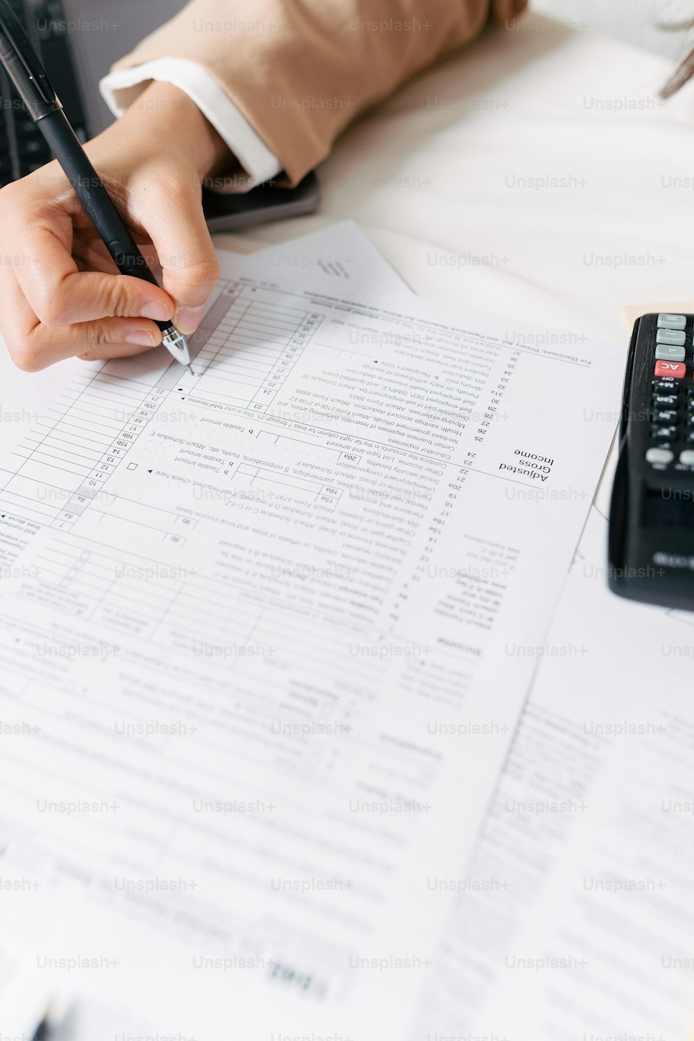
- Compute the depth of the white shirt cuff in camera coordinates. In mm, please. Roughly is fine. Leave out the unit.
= 489
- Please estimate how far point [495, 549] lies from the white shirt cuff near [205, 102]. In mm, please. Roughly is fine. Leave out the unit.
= 275
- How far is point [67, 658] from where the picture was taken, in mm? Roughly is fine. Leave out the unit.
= 367
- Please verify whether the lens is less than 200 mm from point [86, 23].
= no
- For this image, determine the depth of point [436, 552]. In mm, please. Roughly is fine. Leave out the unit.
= 388
